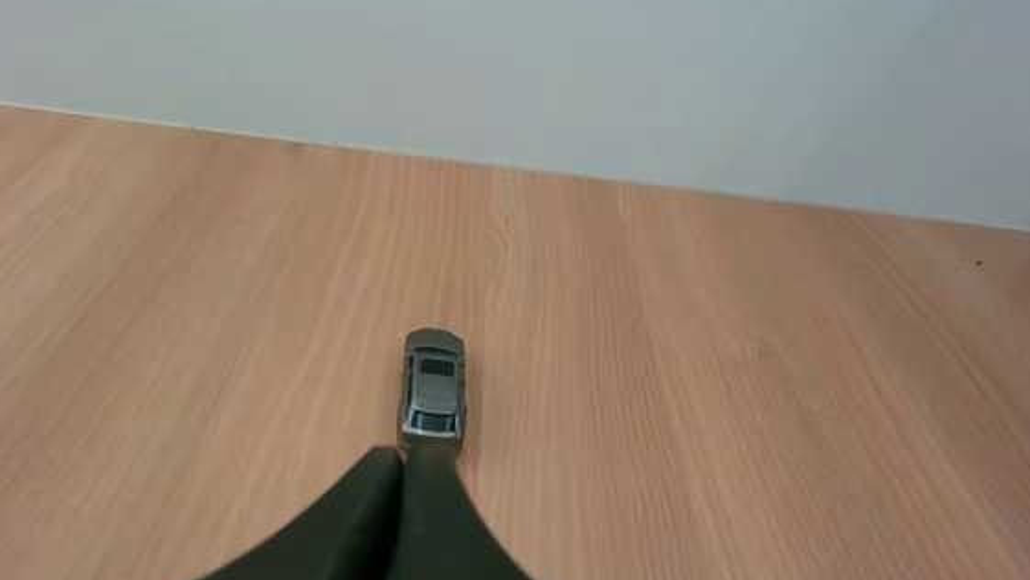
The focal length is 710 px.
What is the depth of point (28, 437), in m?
0.261
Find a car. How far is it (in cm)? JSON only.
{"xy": [434, 412], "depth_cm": 27.1}
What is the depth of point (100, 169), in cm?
41.7
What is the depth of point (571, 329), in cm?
35.5
